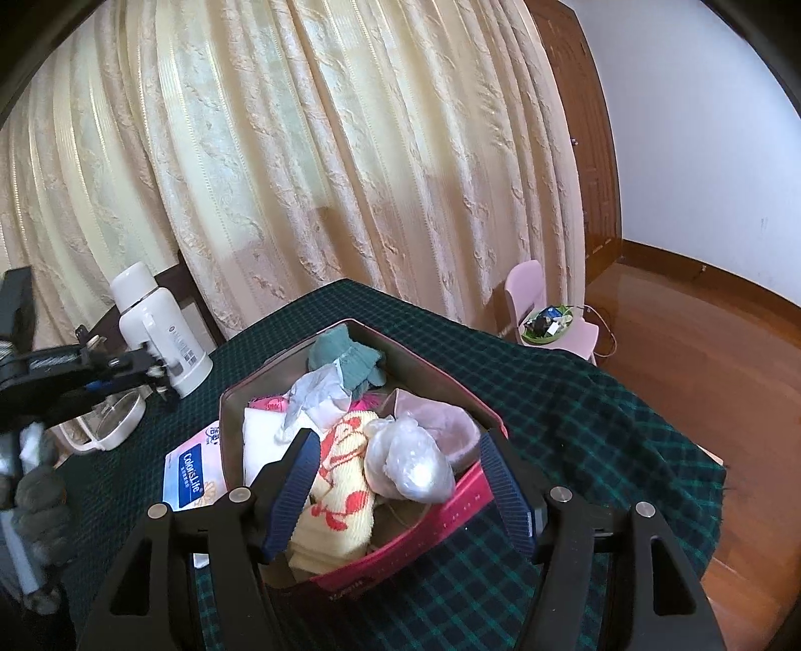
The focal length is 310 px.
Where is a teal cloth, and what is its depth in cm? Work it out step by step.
Pixel: (357, 358)
Opposite edges: (316, 340), (383, 384)
Apparent span = √((383 − 316)² + (384 − 340)²) = 80 px
True span ≈ 8.1 cm
Depth = focal length × true span / apparent span = 310 × 8.1 / 80 = 31.4 cm
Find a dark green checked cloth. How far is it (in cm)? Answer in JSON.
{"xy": [571, 419], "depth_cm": 20.7}
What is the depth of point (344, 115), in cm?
56.2
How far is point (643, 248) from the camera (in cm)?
169.5
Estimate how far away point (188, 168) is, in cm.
47.0
